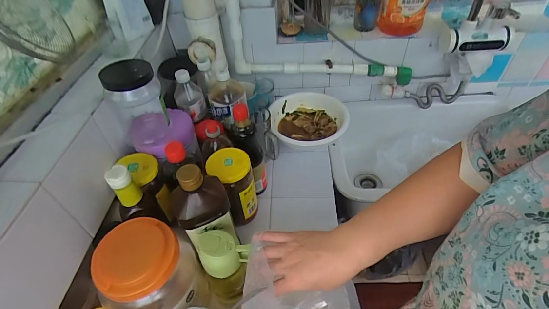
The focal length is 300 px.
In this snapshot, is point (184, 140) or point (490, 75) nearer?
point (184, 140)

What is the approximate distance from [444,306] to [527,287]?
0.300 ft

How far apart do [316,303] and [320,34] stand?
72.1 cm

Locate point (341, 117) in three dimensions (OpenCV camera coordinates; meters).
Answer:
(0.188, -0.104, 0.831)

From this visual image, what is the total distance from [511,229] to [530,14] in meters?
0.960

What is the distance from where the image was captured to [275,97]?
0.992 metres

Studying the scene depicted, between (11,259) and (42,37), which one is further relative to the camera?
(42,37)

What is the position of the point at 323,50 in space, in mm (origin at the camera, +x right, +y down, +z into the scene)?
(145, -308, 880)

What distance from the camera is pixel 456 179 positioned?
1.114ft

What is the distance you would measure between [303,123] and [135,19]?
0.489 metres

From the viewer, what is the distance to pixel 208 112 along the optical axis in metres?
0.824

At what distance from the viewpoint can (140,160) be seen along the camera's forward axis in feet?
1.885

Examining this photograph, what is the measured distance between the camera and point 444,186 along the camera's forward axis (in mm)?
342

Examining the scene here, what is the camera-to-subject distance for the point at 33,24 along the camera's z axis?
52.2 cm

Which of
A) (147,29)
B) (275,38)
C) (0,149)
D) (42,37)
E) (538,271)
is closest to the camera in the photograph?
(538,271)

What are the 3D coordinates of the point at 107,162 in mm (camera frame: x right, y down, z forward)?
(-313, 15, 556)

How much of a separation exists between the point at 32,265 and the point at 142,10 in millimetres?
571

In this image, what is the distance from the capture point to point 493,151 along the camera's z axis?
309 millimetres

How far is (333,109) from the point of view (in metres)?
0.851

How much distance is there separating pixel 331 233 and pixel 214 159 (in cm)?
28.0

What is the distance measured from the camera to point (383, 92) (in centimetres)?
95.6

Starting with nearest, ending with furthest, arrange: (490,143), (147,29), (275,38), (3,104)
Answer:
(490,143) → (3,104) → (147,29) → (275,38)

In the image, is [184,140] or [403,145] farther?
[403,145]
